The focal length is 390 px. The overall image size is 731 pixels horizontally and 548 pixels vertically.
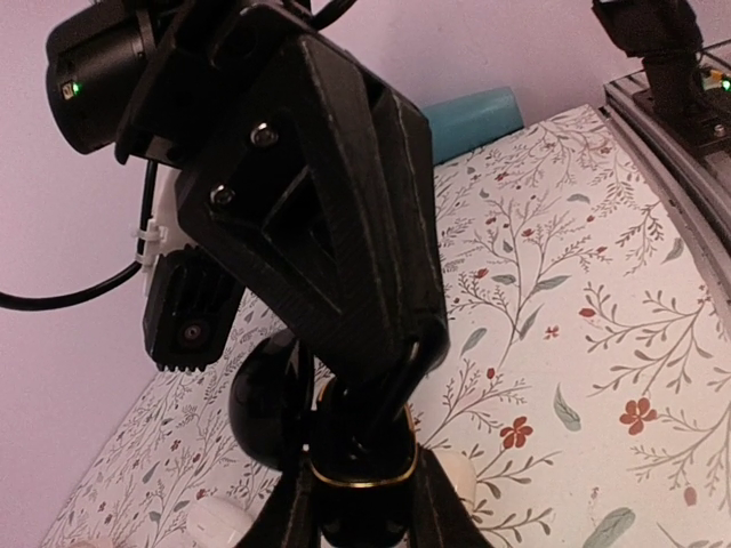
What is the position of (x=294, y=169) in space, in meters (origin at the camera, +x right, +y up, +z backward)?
(-0.018, 0.026, -0.099)

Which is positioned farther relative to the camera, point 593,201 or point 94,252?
point 94,252

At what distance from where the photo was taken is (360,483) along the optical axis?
6.9 centimetres

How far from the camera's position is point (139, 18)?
4.99 inches

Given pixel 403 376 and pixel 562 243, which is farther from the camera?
pixel 562 243

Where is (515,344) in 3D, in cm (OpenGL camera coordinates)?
(9.6, -4.7, -22.7)

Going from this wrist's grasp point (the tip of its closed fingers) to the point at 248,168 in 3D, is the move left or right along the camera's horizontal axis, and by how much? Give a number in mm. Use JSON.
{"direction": "left", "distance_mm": 29}

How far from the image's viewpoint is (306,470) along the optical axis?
2.91 inches

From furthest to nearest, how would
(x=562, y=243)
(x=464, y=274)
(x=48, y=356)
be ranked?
(x=48, y=356), (x=464, y=274), (x=562, y=243)

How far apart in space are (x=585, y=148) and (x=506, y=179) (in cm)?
9.9

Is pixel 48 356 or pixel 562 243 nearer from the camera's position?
pixel 562 243

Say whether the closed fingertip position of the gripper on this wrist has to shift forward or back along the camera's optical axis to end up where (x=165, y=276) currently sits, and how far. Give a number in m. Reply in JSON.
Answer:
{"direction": "forward", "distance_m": 0.044}

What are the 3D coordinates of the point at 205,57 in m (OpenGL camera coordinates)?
(-0.041, 0.055, -0.085)

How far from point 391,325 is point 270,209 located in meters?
0.05

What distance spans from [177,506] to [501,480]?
27.6 centimetres

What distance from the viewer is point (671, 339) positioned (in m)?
0.16

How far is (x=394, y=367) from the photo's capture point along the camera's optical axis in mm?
75

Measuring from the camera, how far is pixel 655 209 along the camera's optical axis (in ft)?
0.76

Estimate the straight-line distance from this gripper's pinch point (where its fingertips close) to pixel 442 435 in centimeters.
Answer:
12.7

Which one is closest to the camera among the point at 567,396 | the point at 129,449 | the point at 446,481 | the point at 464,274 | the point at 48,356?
the point at 446,481

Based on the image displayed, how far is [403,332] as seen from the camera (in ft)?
0.25

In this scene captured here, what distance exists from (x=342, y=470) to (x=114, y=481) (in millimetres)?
477

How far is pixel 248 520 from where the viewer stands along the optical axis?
20.9 cm

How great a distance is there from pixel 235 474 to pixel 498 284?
0.836 ft

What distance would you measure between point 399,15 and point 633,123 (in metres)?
0.38

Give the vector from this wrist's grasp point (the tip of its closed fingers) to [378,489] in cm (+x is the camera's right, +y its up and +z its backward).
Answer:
(0.3, 0.8, 2.4)

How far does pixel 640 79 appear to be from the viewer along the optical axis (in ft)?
1.38
